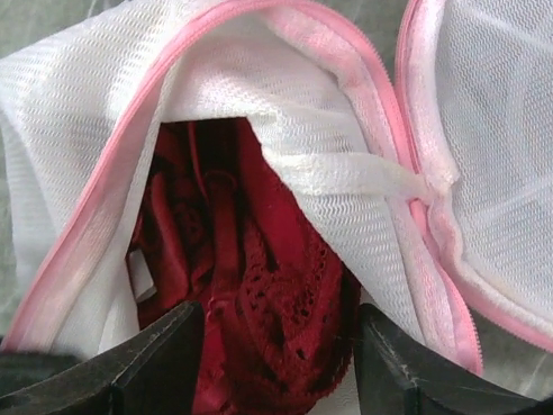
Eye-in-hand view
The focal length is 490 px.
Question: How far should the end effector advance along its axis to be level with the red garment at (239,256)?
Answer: Around 14 millimeters

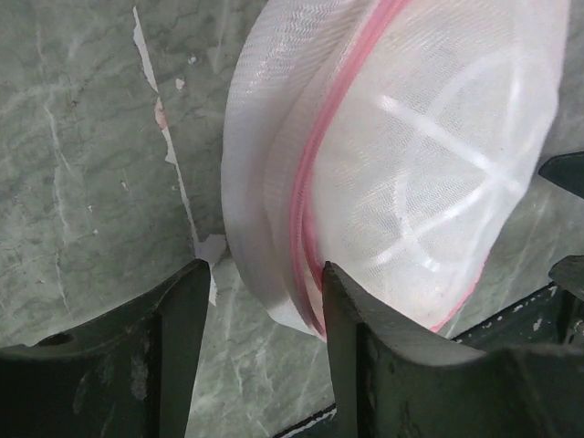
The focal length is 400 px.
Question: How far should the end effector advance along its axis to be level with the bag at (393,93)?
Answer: Around 34 millimeters

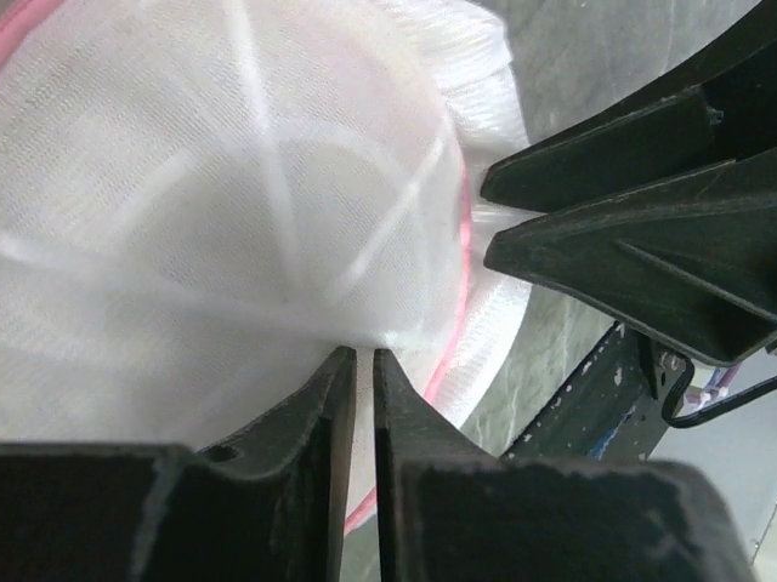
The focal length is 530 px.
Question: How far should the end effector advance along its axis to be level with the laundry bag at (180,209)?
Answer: Around 19 millimeters

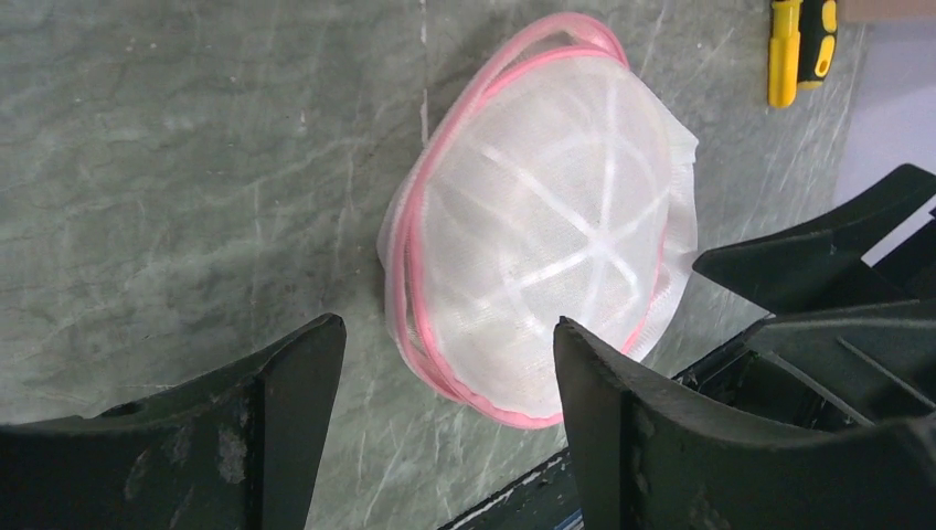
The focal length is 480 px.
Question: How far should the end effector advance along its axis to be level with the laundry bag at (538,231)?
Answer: Around 48 millimeters

